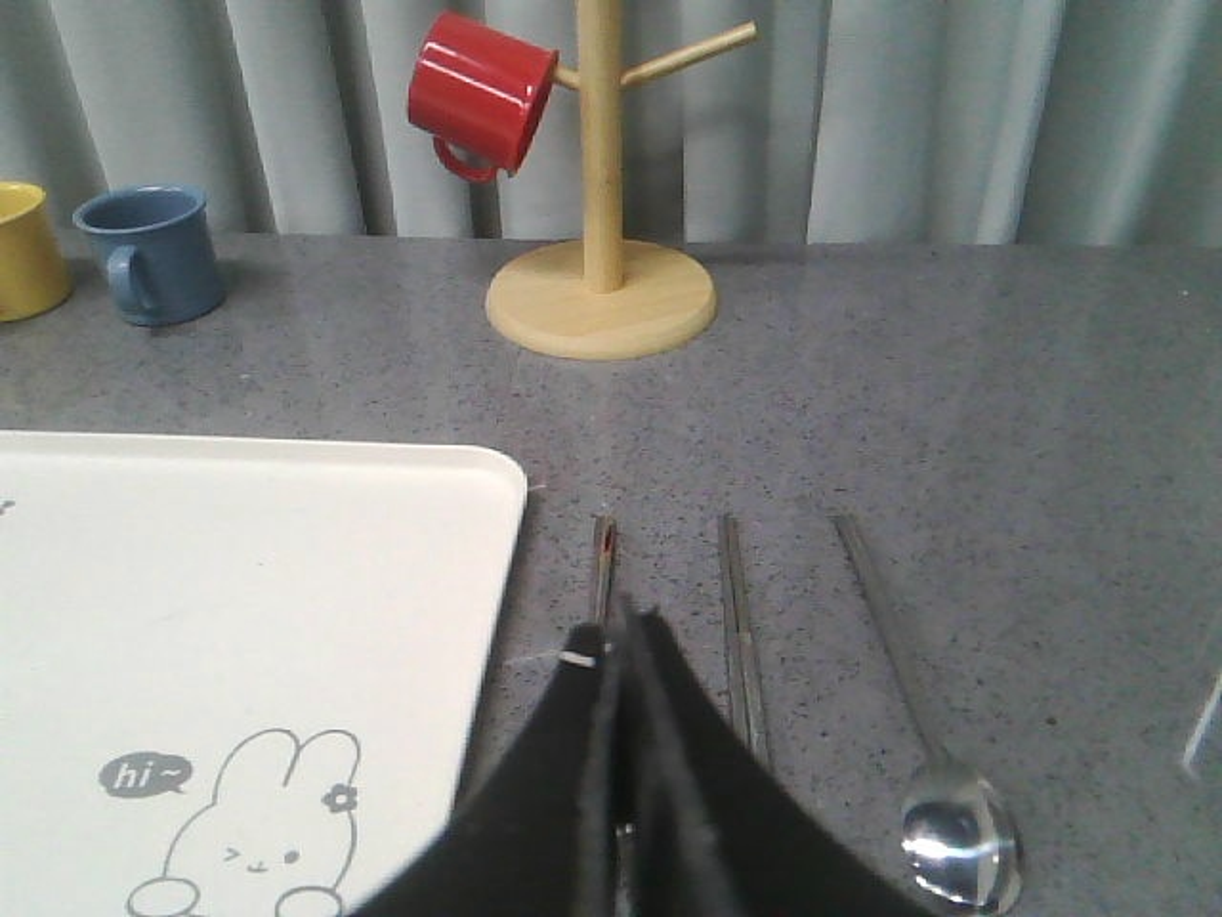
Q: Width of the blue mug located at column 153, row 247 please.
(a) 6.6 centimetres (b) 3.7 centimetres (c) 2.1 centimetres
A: (a)
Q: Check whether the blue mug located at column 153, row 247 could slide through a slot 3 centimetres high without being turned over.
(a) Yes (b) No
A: (b)
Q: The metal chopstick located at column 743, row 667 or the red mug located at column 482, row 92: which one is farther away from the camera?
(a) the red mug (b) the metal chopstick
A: (a)
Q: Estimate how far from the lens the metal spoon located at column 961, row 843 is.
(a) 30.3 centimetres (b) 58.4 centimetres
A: (a)
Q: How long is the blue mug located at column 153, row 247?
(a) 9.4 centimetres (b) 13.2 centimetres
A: (a)
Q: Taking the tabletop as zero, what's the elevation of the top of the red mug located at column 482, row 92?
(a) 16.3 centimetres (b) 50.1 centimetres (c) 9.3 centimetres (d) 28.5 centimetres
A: (a)
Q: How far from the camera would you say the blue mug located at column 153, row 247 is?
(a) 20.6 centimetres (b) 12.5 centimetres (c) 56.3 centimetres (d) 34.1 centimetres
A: (c)
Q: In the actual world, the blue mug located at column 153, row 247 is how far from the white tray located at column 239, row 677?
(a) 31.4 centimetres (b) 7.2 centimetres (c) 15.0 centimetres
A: (a)
